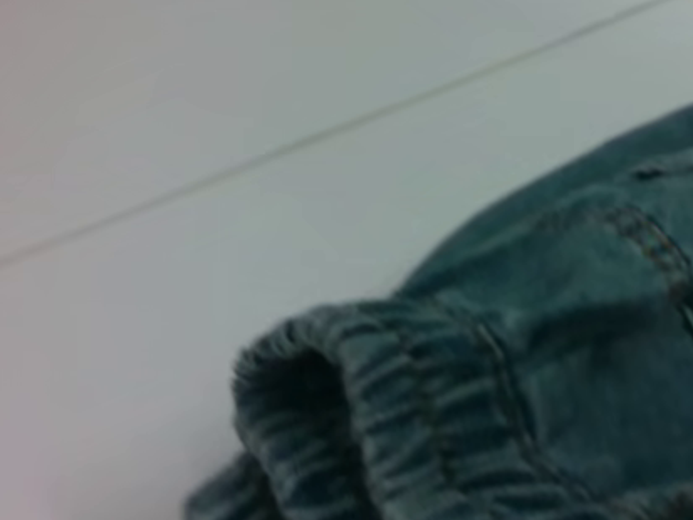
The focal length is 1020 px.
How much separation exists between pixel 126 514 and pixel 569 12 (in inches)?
12.82

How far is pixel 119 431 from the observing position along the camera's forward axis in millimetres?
299

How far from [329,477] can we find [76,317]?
0.441ft

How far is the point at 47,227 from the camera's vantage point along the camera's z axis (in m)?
0.388

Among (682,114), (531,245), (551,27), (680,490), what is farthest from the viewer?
(551,27)

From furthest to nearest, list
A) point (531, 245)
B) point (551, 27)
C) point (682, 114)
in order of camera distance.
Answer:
point (551, 27) > point (682, 114) > point (531, 245)

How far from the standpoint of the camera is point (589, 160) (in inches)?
13.88

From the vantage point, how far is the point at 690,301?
11.72 inches

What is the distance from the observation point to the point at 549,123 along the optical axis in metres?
0.408

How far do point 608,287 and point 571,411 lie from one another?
46 mm

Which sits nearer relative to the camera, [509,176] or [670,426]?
[670,426]

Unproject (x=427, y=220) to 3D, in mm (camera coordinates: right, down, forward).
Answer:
(29, -14, 364)

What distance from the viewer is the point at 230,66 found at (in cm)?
47.8

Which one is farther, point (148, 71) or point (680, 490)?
point (148, 71)

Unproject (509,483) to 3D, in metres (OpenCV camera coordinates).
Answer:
(0.038, 0.053, 0.241)

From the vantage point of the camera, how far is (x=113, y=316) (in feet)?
1.120

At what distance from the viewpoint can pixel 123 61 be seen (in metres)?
0.496

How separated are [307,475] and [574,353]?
0.086 m

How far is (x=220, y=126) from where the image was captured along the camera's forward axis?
0.434m

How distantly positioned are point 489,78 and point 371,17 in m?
0.089

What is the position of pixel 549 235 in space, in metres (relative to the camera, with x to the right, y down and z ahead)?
(0.063, -0.008, 0.316)

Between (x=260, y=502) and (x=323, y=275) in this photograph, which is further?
(x=323, y=275)

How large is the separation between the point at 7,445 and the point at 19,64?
0.856 ft
